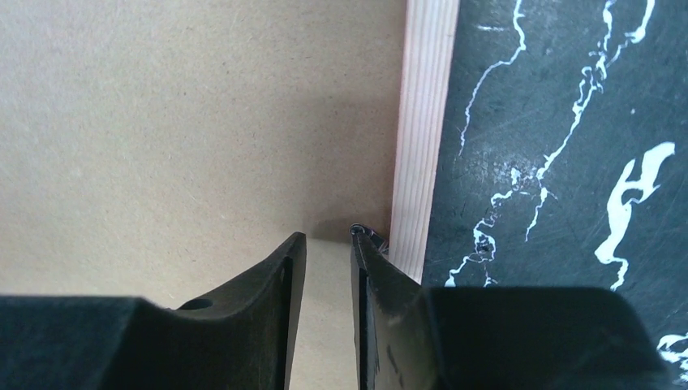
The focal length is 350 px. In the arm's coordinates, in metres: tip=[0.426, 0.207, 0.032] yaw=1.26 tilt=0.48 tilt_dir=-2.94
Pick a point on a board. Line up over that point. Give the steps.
Board: pixel (187, 114)
Where the gripper would land: (333, 226)
Gap right in the image ≈ -0.061 m
Gap up in the image ≈ 0.049 m
Image right, in the arm's axes = (cos(yaw), sin(yaw)) = (cos(1.26), sin(1.26)) = (0.306, 0.952)
Image up, in the arm's axes = (-sin(yaw), cos(yaw)) = (-0.952, 0.306)
Move = gap right × image right + gap up × image up = -0.061 × (0.306, 0.952) + 0.049 × (-0.952, 0.306) = (-0.065, -0.043) m
Goal = tip + move = (0.426, 0.207) + (-0.065, -0.043) = (0.361, 0.164) m
Distance to move = √((-0.065)² + (-0.043)²) = 0.078 m
Lined up before the move (within 0.02 m)? 0.078 ≥ 0.02, so no
